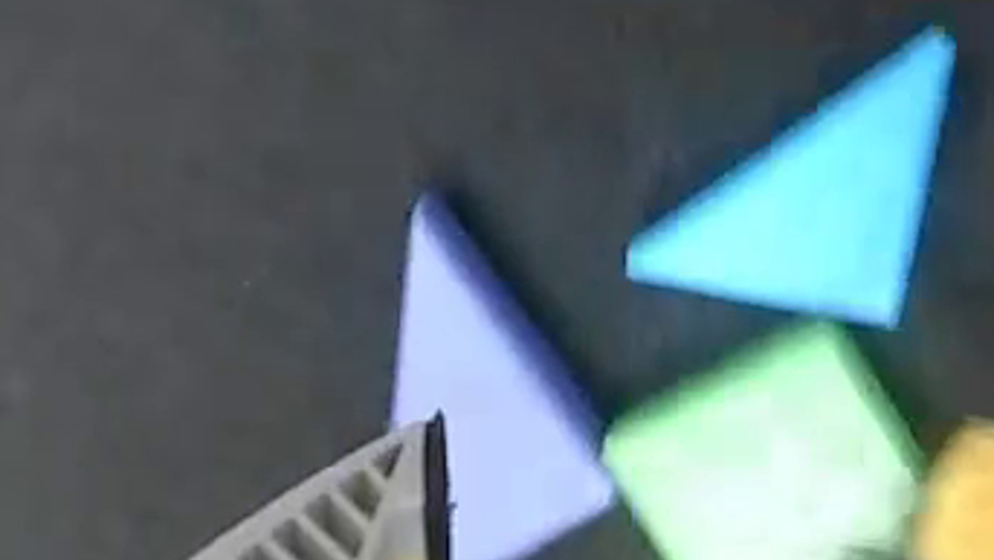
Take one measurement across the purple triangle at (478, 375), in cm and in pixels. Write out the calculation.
True span ~ 5.1 cm
Edge pixels: (414, 200), (541, 546)
Apparent span = sqrt((541 - 414)**2 + (546 - 200)**2) = 369 px
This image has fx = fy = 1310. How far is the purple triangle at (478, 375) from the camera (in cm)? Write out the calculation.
Distance = focal length * true span / apparent span = 1310 * 5.1 / 369 = 18.1 cm
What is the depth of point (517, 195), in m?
0.175
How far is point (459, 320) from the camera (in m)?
0.177
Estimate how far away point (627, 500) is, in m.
0.178
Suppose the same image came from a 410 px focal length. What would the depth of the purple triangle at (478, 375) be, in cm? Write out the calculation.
Distance = focal length * true span / apparent span = 410 * 5.1 / 369 = 5.7 cm
